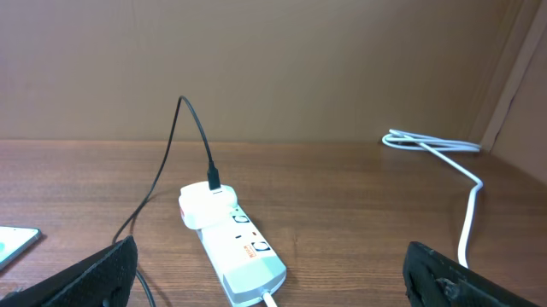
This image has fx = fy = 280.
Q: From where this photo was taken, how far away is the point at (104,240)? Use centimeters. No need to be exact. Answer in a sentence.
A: Looking through the camera, the point at (104,240) is about 35 cm away.
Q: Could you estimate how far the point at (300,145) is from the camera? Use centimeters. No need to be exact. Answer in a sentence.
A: Looking through the camera, the point at (300,145) is about 63 cm away.
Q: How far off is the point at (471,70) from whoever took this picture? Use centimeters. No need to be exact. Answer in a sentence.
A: The point at (471,70) sits 60 cm from the camera.
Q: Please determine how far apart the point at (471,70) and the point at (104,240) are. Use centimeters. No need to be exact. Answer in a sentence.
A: The distance of the point at (471,70) from the point at (104,240) is about 75 cm.
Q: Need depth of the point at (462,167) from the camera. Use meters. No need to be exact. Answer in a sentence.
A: From the viewpoint of this photo, the point at (462,167) is 0.56 m away.
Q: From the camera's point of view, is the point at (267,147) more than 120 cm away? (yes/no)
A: no
